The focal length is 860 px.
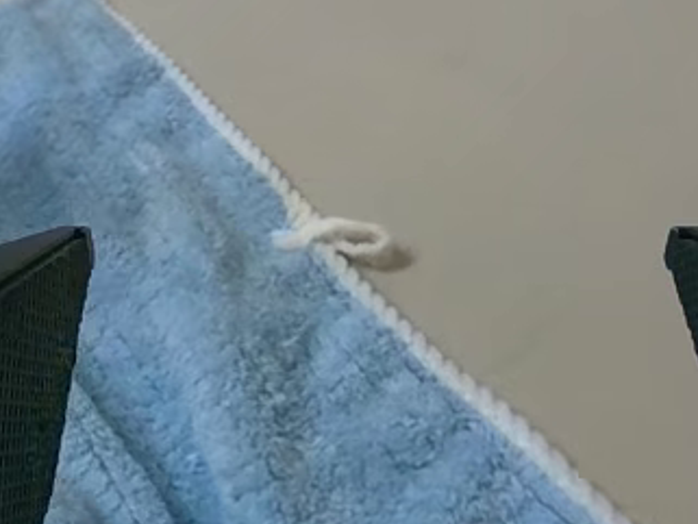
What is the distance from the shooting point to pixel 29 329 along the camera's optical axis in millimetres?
82

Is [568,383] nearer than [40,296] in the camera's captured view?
No

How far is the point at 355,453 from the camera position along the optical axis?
0.744 feet

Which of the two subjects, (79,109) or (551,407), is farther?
(79,109)

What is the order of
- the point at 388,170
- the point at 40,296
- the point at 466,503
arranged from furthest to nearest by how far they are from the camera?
the point at 388,170 → the point at 466,503 → the point at 40,296

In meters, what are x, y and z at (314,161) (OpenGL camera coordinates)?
(-0.012, 0.035, -0.302)

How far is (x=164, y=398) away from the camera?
238 mm

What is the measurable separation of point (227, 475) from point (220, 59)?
188mm

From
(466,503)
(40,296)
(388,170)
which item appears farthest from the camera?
(388,170)

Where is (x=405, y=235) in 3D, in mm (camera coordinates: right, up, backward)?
(18, 9, -276)

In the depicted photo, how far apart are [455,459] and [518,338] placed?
0.141 feet

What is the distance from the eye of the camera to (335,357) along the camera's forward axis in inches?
9.74

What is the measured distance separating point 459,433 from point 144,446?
82 mm

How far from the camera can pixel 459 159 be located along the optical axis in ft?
0.98

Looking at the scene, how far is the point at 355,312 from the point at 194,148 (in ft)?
0.31

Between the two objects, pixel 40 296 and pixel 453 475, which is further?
pixel 453 475

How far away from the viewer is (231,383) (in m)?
0.24

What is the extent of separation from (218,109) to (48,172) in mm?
68

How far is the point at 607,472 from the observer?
22.0cm

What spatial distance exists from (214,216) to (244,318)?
1.79 inches

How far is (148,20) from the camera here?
0.37 m

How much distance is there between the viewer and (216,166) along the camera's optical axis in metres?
0.30

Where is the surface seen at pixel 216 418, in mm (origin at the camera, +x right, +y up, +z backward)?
(-35, -41, -233)
